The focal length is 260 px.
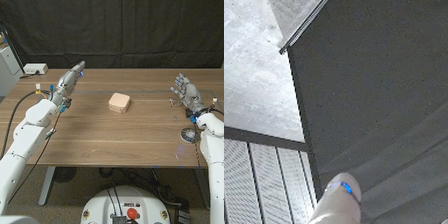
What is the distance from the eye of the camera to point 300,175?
191.1 cm

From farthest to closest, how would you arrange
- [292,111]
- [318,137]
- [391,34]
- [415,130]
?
[292,111], [318,137], [391,34], [415,130]

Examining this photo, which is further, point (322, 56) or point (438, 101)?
point (322, 56)

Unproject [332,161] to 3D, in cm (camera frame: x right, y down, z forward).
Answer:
(-0.8, 16.1, 92.9)

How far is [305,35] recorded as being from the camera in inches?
47.86

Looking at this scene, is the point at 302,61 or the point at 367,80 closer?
the point at 367,80

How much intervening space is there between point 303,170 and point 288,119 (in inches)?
14.26

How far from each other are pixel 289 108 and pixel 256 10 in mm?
632

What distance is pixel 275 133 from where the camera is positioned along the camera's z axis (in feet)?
6.31

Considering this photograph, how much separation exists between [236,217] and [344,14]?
109.5 cm

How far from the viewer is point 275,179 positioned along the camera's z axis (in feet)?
5.86

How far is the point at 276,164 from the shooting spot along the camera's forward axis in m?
1.85

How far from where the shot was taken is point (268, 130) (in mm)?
1883

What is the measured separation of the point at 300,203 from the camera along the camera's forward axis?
1.78 m

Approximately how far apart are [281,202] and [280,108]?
53.0cm

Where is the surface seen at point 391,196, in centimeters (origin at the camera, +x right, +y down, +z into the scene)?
(15.9, 22.7, 72.2)

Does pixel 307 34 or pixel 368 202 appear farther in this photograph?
pixel 307 34

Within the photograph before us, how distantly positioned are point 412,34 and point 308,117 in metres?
0.51

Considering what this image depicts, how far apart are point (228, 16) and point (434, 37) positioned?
0.84m

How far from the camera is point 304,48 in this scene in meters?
1.20

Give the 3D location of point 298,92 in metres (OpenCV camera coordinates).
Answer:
(-0.134, -0.066, 1.163)

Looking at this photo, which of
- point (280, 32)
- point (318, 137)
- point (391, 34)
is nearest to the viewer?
point (391, 34)

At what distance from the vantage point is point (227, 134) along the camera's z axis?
174.2cm
